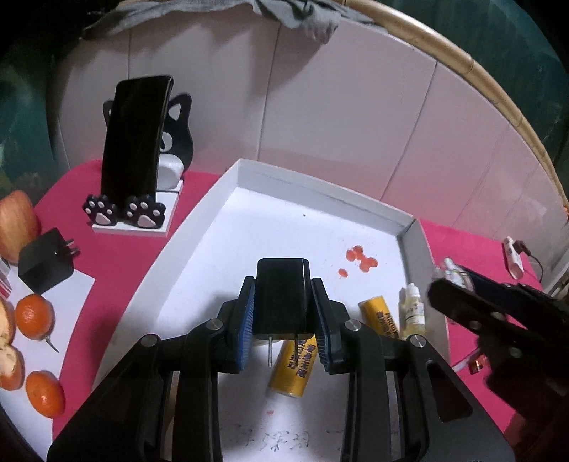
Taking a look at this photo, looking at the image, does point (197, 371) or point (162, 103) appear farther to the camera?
point (162, 103)

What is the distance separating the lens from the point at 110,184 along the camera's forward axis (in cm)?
17.6

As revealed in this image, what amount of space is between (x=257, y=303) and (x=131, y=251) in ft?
0.523

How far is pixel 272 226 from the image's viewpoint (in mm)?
244

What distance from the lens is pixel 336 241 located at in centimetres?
24.7

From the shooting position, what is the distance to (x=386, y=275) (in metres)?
0.225

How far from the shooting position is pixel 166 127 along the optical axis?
19.9 cm

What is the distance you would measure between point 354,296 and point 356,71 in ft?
0.807

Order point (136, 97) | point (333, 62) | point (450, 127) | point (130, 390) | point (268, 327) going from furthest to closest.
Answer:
point (450, 127) > point (333, 62) > point (136, 97) > point (268, 327) > point (130, 390)

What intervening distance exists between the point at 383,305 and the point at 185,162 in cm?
27.0

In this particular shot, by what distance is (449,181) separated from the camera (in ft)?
0.893

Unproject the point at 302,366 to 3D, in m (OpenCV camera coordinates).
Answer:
(0.015, 0.095, 0.134)

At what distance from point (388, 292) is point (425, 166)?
7.75 inches

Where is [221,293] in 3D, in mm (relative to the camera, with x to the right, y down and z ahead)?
(-51, 52, 176)

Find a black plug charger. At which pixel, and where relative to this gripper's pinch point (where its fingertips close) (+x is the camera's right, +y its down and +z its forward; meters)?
[282,305], offset (0.001, 0.000, -0.031)

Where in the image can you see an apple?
[16,224]

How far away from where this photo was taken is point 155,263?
138 millimetres

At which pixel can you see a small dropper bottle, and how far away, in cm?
(412, 312), 17.7 cm

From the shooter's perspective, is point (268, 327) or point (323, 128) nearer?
point (268, 327)

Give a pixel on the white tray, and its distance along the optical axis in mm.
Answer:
(319,192), 264 mm

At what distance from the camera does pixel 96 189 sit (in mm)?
222

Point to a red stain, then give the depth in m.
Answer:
[360, 258], 0.236 m

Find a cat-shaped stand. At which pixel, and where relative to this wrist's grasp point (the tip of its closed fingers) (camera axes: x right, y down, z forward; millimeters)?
(135, 139), offset (-150, -131, 43)
